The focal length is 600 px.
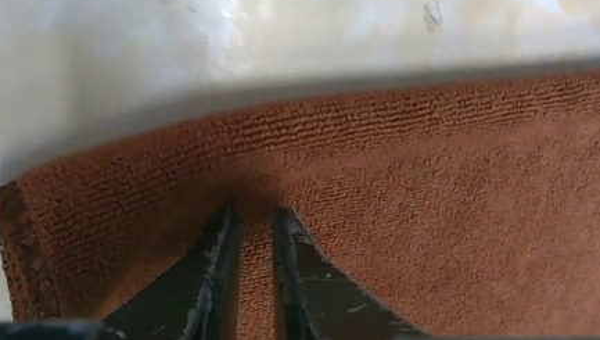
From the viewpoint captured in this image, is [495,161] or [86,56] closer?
[86,56]

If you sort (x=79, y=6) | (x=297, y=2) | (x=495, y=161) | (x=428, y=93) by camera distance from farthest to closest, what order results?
(x=495, y=161), (x=428, y=93), (x=297, y=2), (x=79, y=6)

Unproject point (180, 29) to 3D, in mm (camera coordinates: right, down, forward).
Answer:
(-26, -30, 126)

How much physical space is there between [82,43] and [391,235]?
0.104m

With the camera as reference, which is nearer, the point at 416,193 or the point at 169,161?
the point at 169,161

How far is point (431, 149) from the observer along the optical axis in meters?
0.171

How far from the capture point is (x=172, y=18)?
0.409 ft

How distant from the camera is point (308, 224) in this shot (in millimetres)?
162

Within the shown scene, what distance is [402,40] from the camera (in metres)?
0.156

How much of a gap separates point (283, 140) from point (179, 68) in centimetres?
3.1

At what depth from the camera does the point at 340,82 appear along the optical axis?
152 mm

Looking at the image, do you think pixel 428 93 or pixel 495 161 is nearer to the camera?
pixel 428 93

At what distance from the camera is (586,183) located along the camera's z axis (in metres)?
0.215

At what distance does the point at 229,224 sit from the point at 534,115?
4.07 inches

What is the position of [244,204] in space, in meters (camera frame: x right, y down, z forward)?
(-0.014, 0.008, 0.148)

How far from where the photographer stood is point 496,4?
166 mm

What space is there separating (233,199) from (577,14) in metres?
0.118

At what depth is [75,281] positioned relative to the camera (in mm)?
132

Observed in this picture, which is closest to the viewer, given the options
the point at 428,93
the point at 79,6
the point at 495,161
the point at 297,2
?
the point at 79,6

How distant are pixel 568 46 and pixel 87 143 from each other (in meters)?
0.145

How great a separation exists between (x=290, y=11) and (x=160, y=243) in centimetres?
6.2

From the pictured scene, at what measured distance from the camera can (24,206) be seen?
0.396ft

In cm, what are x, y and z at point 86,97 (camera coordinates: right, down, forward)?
(-4.5, -1.5, 12.3)
